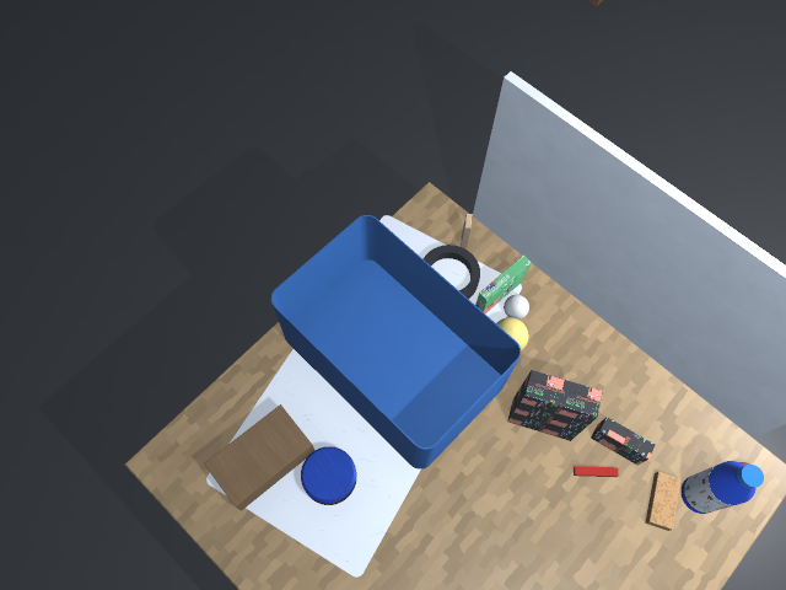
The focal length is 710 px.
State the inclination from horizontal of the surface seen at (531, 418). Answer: 90 degrees
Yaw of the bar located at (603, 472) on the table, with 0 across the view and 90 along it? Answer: 2 degrees
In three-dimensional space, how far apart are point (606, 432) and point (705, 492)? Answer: 15.9 centimeters
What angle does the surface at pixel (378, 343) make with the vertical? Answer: 90 degrees
